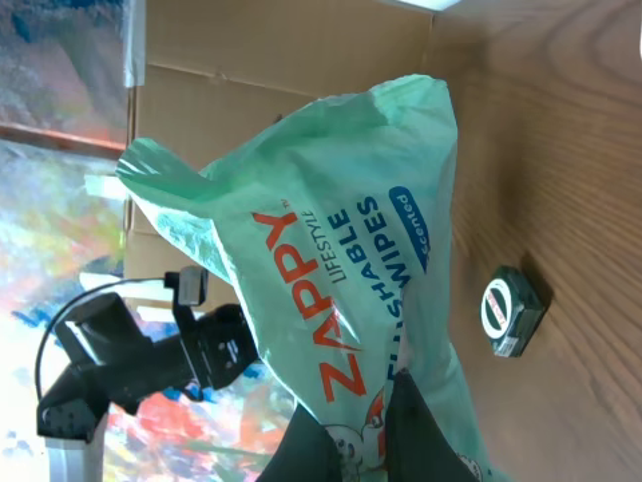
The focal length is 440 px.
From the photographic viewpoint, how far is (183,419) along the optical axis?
4.201 feet

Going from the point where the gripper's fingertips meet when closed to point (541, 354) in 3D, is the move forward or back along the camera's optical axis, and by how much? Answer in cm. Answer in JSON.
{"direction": "forward", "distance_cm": 26.8}

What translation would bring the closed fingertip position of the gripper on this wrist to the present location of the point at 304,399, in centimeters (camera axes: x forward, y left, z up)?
(-1.7, 0.8, 0.6)

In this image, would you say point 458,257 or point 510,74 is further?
point 458,257

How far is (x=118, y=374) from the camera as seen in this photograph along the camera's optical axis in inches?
19.35

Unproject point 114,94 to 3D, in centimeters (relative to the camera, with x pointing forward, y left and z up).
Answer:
(102.0, 47.4, 33.7)

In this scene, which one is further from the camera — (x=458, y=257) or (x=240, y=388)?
(x=240, y=388)

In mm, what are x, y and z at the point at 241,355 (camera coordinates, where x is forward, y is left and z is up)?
(479, 86, -124)

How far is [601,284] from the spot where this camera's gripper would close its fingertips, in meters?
0.289

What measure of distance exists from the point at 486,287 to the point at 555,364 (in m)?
0.147

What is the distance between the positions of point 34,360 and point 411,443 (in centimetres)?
143.8

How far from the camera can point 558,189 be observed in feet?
1.226

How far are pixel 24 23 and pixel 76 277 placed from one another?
596 millimetres

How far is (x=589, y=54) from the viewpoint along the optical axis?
35.7cm

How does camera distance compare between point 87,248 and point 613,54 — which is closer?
point 613,54

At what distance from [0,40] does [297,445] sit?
124.7 centimetres

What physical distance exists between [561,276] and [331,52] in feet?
2.473

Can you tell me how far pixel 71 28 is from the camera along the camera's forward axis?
97.9 centimetres

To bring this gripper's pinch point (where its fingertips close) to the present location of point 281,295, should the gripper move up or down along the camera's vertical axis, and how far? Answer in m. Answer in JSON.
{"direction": "up", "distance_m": 0.024}

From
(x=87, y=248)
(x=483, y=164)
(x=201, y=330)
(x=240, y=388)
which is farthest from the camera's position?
(x=240, y=388)

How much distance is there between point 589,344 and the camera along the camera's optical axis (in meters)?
0.307

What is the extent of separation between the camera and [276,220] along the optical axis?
9.0 cm

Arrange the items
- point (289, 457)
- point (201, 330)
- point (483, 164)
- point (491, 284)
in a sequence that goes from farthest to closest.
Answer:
point (483, 164)
point (201, 330)
point (491, 284)
point (289, 457)

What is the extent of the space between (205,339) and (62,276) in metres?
0.882

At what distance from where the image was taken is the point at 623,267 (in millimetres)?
286

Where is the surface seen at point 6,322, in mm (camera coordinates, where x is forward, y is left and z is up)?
(1184, 827, -213)

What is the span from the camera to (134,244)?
109.3cm
